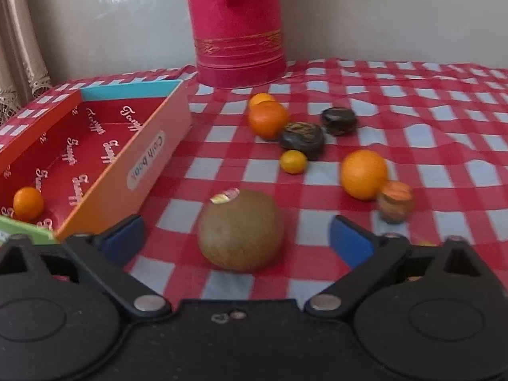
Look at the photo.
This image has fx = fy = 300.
**Work out which of the kiwi and the bench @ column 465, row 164 is closer to the camera.
(A) the kiwi
(B) the bench**
A

**dist the bench to the kiwi @ column 240, row 229?
(A) 16.0 in
(B) 9.1 in
(C) 28.2 in
(D) 5.1 in**
B

**Is the kiwi's width under 1 in?
(A) Yes
(B) No**
B

